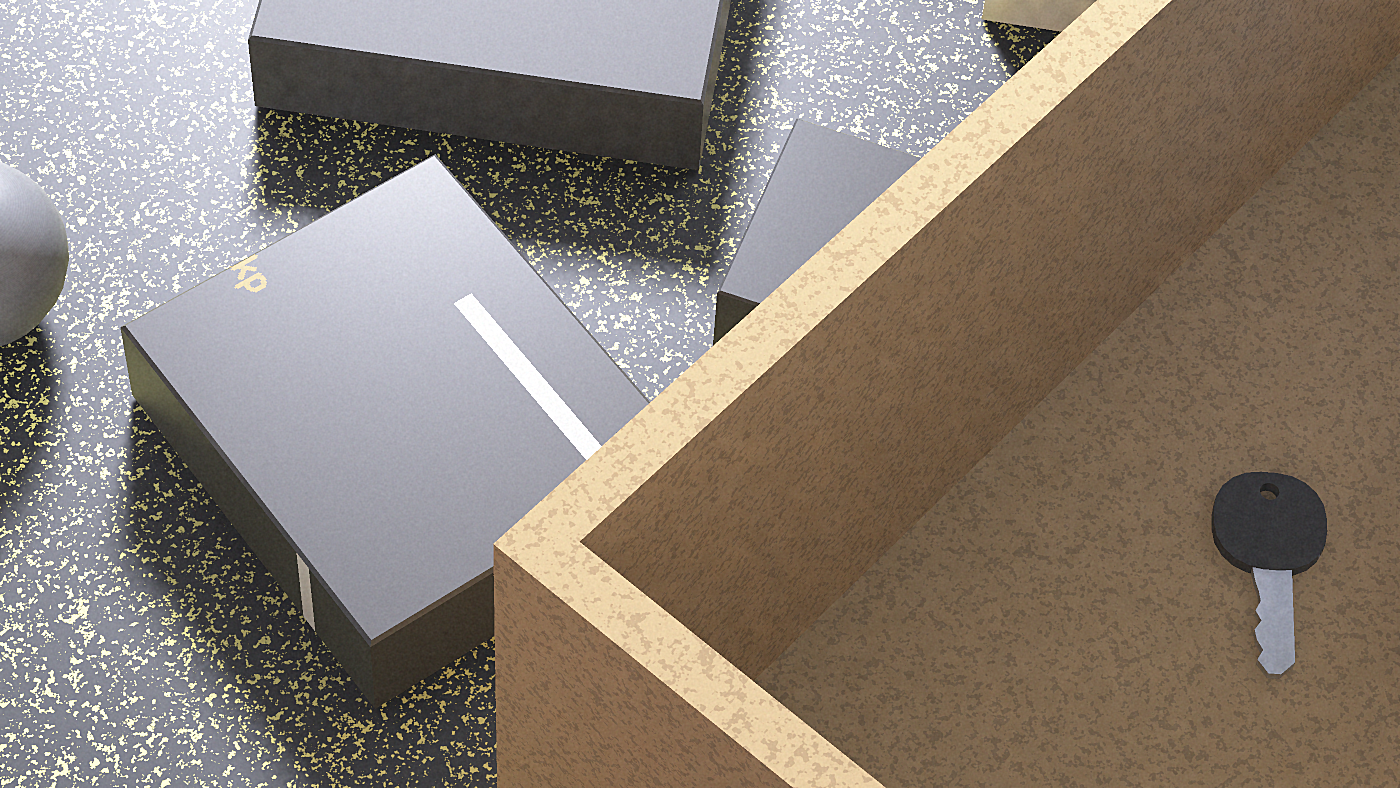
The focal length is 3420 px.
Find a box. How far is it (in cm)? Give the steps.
Location: (381, 414)
Edge pixels: (239, 533), (553, 290)
Size in pixels = √((553 − 239)² + (533 − 290)²) = 397 px
Actual size ≈ 8.0 cm
Distance = focal length × actual size / size in pixels = 3420 × 8.0 / 397 = 68.9 cm
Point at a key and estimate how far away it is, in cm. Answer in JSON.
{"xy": [1270, 551], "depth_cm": 69.6}
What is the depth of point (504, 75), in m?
0.733
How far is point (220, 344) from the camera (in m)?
0.688
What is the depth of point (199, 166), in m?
0.746
